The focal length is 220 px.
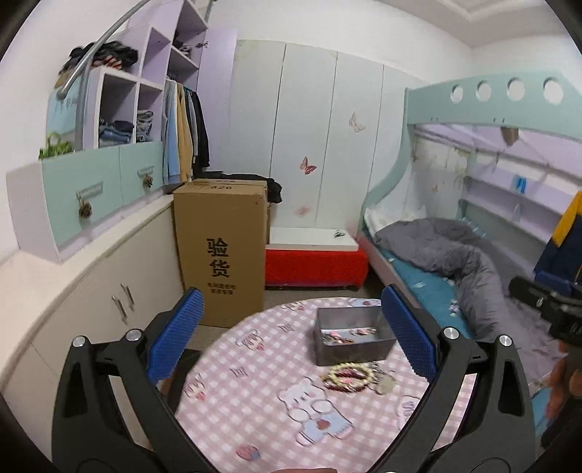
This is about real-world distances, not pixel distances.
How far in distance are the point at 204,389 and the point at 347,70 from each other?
1.902m

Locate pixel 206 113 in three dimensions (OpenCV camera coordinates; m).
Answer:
(-0.595, -0.768, 1.337)

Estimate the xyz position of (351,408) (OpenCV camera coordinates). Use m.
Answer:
(0.093, 0.291, 0.258)

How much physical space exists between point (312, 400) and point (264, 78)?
1.738m

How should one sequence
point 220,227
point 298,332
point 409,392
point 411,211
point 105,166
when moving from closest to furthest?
point 409,392, point 298,332, point 105,166, point 220,227, point 411,211

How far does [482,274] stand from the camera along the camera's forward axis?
790 millimetres

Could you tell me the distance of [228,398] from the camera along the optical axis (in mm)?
262

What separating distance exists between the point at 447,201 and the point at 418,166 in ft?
1.703

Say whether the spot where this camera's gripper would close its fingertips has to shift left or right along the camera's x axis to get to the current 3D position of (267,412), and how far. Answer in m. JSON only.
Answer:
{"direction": "left", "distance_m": 0.038}

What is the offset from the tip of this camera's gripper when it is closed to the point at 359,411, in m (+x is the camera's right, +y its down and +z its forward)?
(0.106, 0.260, 0.121)

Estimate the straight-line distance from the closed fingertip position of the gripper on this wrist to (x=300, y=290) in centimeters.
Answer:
157.8

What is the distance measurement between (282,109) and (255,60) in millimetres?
448

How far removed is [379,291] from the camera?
5.470 ft

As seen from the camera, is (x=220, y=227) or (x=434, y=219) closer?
(x=220, y=227)

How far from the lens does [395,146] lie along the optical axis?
161.5cm

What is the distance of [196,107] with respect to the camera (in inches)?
46.17

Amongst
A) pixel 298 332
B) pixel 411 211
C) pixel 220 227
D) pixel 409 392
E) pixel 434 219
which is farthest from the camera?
pixel 411 211

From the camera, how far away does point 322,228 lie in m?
1.806

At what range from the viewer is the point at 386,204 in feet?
5.816

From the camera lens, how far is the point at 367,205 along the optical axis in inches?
69.02

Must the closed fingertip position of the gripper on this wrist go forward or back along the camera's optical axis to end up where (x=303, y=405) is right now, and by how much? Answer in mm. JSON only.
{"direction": "forward", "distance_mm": 135}

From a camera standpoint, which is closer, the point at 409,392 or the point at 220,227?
the point at 409,392

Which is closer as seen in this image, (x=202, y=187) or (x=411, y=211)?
(x=202, y=187)

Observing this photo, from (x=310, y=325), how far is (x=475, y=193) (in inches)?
84.87

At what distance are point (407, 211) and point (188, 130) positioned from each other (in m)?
1.799

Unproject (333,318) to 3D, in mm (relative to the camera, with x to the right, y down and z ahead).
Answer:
(81, 188, 416)

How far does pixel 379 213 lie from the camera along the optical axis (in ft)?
5.684
